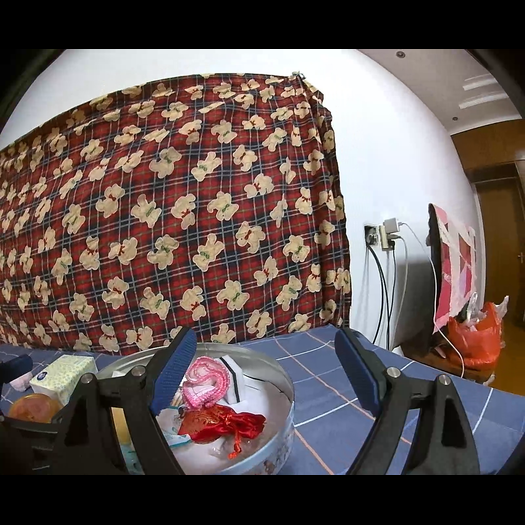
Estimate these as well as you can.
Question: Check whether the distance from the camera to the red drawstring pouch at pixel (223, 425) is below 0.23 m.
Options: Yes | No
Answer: Yes

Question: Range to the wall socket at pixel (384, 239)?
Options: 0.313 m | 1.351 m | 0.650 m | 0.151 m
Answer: 0.650 m

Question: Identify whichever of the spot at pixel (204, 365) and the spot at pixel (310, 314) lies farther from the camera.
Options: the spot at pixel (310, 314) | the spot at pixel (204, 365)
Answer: the spot at pixel (310, 314)

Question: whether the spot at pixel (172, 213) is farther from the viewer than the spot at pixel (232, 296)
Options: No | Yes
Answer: No

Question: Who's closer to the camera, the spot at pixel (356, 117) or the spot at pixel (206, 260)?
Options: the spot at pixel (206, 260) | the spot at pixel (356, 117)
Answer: the spot at pixel (206, 260)

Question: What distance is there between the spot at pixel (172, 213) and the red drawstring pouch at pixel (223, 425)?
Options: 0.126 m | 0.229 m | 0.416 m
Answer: 0.416 m

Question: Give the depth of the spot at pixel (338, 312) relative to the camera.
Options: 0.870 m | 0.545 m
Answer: 0.545 m

